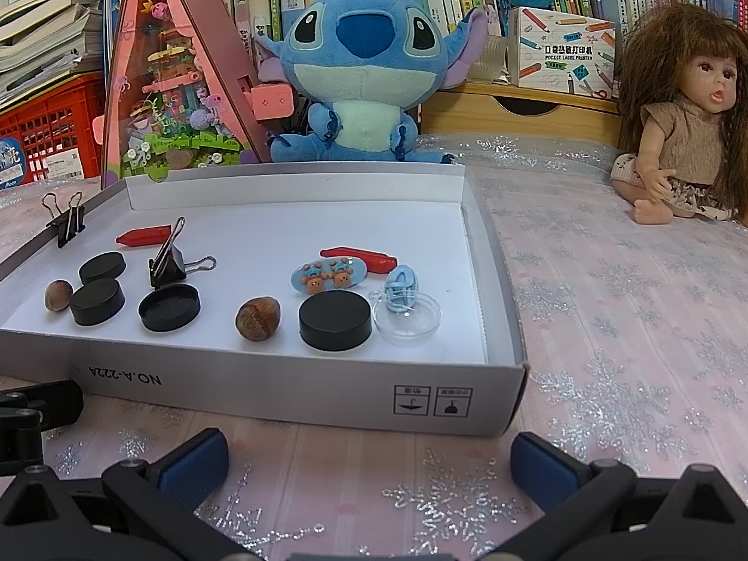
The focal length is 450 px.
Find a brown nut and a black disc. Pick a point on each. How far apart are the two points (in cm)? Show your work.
Brown nut: at (257, 320), depth ≈ 19.5 cm
Black disc: at (336, 318), depth ≈ 20.3 cm
Offset in the image plane ≈ 3.5 cm
Depth offset = 20.3 - 19.5 = 0.8 cm
Distance = sqrt(offset in the image plane^2 + depth offset^2) = sqrt(3.5^2 + 0.8^2) = 3.6 cm
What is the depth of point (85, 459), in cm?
14.7
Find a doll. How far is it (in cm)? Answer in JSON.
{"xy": [695, 102], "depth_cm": 30.7}
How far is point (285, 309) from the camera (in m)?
0.227
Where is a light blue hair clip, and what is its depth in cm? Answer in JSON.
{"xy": [402, 279], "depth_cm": 23.6}
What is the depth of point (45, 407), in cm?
14.2
